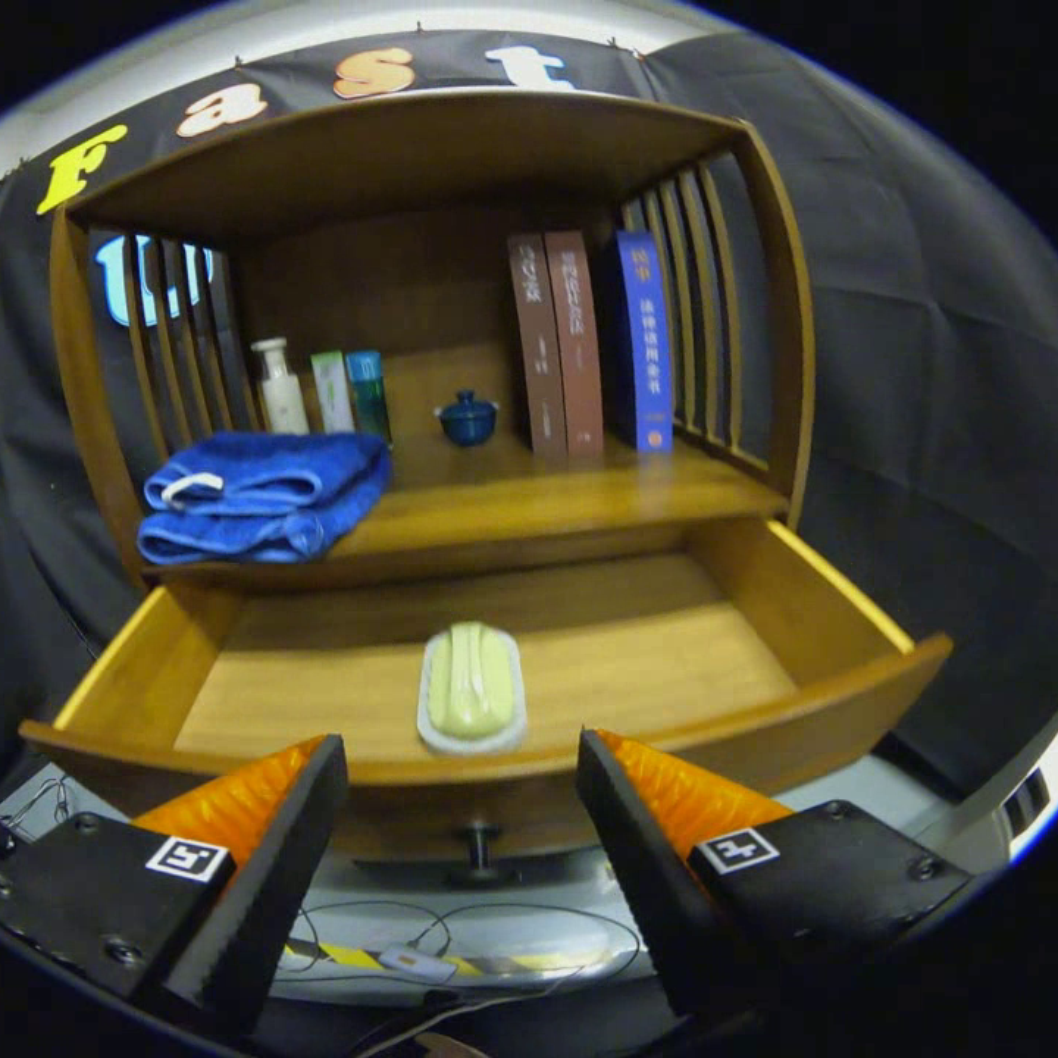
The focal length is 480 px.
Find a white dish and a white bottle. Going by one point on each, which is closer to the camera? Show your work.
White dish: at (469, 686), depth ~ 31.4 cm
White bottle: at (279, 388), depth ~ 48.6 cm
Comparison: 31.4 < 48.6
Answer: white dish
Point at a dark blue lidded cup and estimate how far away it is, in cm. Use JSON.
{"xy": [469, 418], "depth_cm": 49.7}
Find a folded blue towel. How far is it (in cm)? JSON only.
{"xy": [265, 497], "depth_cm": 33.0}
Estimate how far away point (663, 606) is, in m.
0.401
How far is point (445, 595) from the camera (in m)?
0.458
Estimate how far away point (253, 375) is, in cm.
54.9
